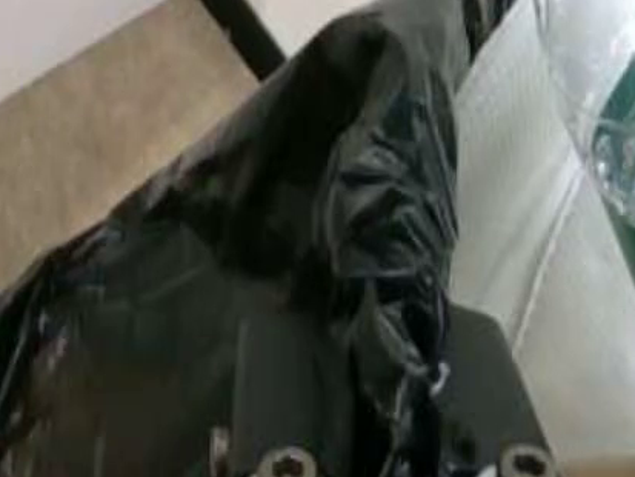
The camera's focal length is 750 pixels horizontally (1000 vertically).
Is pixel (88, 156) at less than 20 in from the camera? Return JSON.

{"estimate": false}

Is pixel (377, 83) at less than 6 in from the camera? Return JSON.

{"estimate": true}

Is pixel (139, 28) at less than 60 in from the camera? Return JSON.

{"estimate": true}

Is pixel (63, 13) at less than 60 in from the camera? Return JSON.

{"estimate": true}

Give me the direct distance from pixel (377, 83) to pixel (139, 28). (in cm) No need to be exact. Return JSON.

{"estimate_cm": 84}

